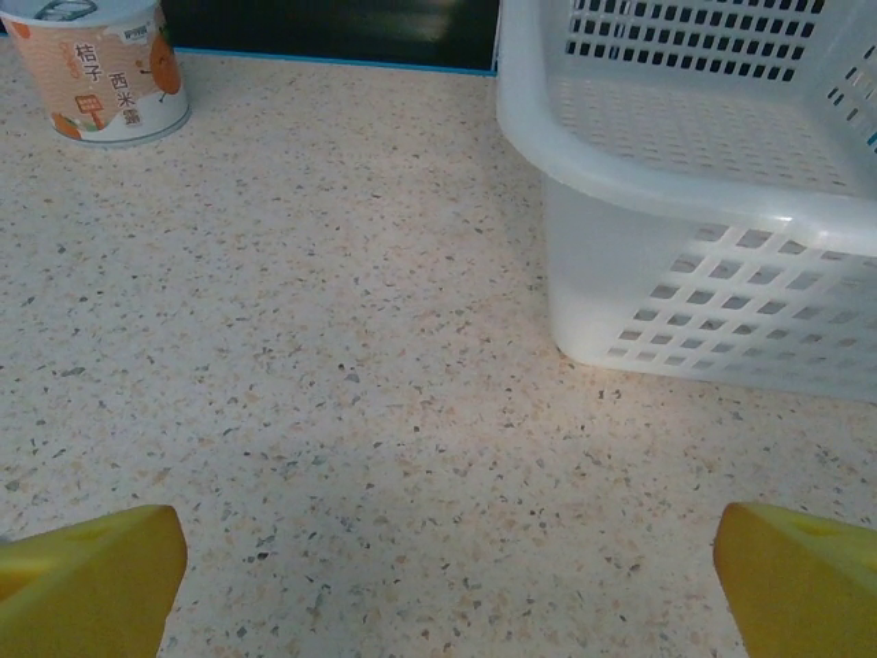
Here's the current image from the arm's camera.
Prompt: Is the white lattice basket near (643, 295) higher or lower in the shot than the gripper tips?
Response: The white lattice basket near (643, 295) is higher in the shot.

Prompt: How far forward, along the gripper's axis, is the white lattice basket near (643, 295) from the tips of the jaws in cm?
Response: That'd be 8.5 cm.

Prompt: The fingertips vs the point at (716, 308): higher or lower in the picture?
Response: The fingertips are lower in the picture.

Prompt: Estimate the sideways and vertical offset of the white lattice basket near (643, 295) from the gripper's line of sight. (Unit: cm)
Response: Needs 6.1 cm to the right and 1.0 cm up to point at the white lattice basket near (643, 295).

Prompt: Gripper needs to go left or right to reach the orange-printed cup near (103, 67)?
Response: Confirmed: left.

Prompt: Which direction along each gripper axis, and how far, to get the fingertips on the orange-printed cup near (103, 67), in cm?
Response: The fingertips will meet the orange-printed cup near (103, 67) after a gripper-frame move of 17.1 cm to the left, 7.4 cm up and 22.8 cm forward.

